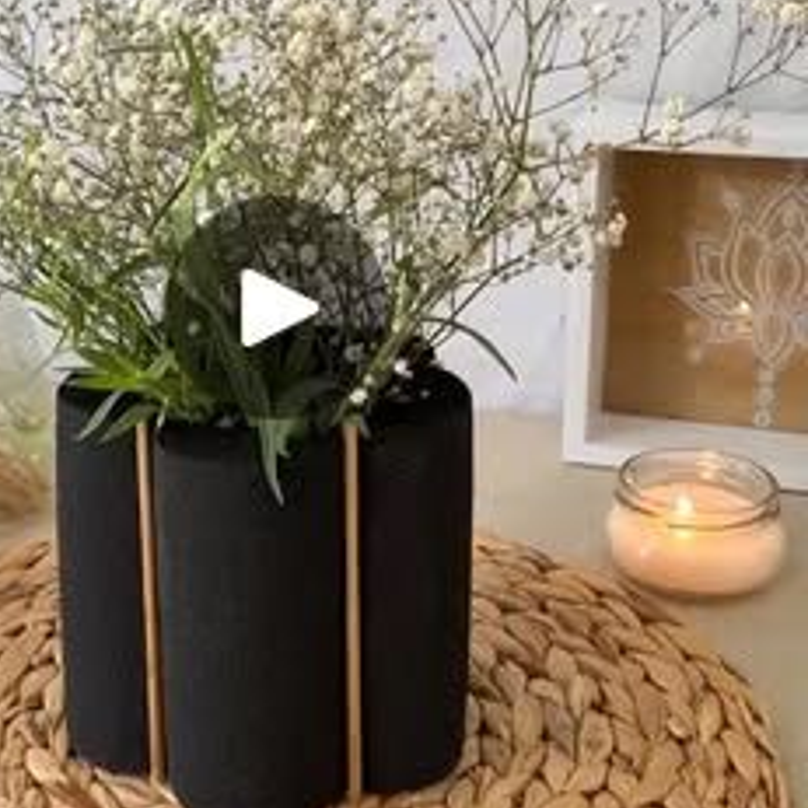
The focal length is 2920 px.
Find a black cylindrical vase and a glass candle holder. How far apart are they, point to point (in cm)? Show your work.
Black cylindrical vase: at (271, 606), depth ≈ 96.5 cm
Glass candle holder: at (697, 522), depth ≈ 116.1 cm
Gap across the image ≈ 17.0 cm
Depth gap = 116.1 − 96.5 = 19.6 cm
Distance = √(gap across the image² + depth gap²) = √(17.0² + 19.6²) = 25.9 cm
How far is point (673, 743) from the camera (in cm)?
103.1
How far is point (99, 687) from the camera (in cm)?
101.7
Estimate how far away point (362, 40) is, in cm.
94.2
